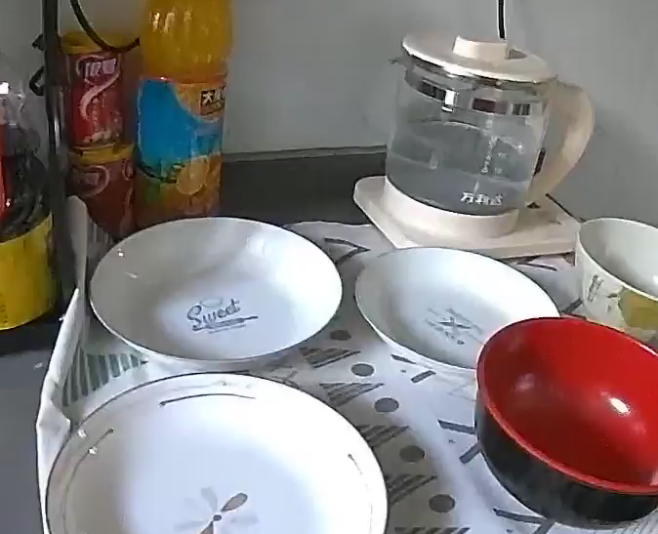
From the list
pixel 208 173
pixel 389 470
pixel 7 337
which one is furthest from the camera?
pixel 208 173

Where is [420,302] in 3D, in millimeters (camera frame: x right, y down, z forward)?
(78, 30, 628)

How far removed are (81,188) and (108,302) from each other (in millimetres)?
140

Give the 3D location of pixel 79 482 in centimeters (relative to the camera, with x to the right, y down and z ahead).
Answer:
(-15.1, 12.3, 40.4)

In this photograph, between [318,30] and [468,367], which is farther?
[318,30]

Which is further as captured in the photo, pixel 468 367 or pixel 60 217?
pixel 468 367

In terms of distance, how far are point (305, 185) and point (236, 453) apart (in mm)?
376

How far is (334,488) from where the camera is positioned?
1.414 ft

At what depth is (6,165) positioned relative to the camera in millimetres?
482

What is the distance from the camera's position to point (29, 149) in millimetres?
487

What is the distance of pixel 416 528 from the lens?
1.397ft

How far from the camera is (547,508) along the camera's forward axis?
0.407 metres

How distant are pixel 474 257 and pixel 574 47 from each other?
1.185 feet

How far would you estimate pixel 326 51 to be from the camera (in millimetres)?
729

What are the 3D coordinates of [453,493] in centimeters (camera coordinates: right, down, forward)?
(8.1, 14.6, 45.3)

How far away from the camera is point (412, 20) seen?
743 mm

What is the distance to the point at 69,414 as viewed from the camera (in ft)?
1.551

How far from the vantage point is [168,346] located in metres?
0.545

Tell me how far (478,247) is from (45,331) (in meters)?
0.398

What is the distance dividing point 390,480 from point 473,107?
0.343 metres

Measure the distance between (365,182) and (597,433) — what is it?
0.388m

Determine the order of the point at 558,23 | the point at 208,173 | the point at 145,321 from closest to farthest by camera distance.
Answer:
the point at 145,321 < the point at 208,173 < the point at 558,23

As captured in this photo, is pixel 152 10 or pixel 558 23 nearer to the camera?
pixel 152 10
